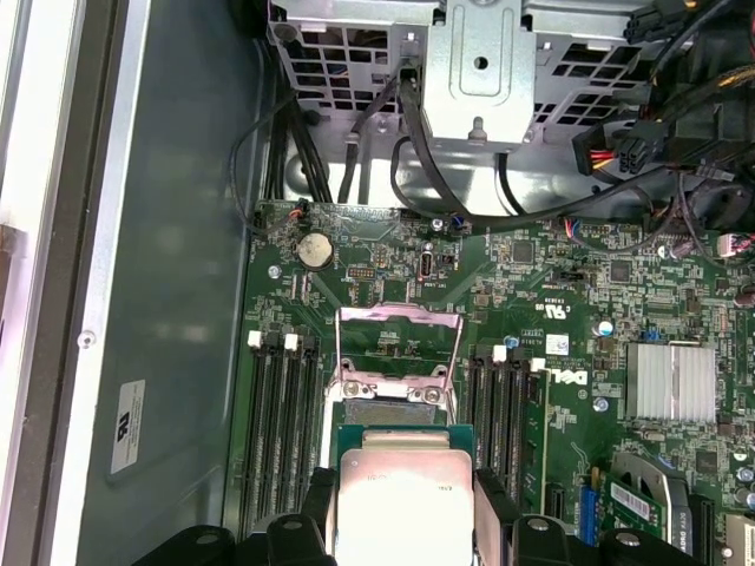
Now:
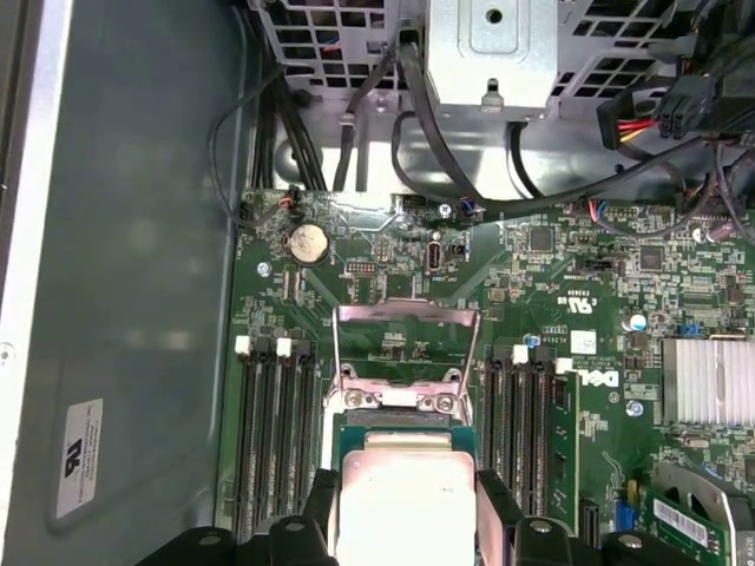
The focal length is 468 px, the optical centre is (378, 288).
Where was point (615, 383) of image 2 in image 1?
[584, 382]
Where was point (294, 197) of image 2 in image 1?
[303, 209]
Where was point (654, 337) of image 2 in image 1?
[620, 342]
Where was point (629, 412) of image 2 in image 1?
[596, 407]
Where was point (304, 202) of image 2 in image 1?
[312, 212]
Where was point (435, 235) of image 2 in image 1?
[428, 245]
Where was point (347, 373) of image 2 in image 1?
[346, 366]
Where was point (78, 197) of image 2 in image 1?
[133, 214]
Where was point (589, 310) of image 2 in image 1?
[563, 316]
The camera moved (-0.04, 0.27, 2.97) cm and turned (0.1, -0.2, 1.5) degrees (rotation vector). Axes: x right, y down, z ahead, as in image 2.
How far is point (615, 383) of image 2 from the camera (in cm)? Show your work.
Same point in image 1: (584, 382)
Lens distortion: small
Corrected for the turn = (584, 382) rotated by (-0.1, 0.2, -1.5) degrees = (588, 378)
Disparity in x = 588 − 615 = -27 px
Pixels from centre = 588 − 378 = 210 px
Depth = (focal length × move right − pixels from centre × move ahead) / disparity = (468 × (-0.04) − 210 × 2.97) / (-27) = (-18.72 − 623.7) / (-27) = -642.42 / (-27) = 23.8 cm
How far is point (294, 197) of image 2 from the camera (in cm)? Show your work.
Same point in image 1: (303, 209)
Lens distortion: small
Corrected for the turn = (303, 209) rotated by (-0.1, 0.2, -1.5) degrees = (303, 212)
Disparity in y = 212 − 197 = 15 px
Pixels from centre = 212 − 288 = -76 px
Depth = (focal length × move down − pixels from centre × move ahead) / disparity = (468 × 0.27 − (-76) × 2.97) / 15 = (126.36 − (-225.72)) / 15 = 352.08 / 15 = 23.5 cm
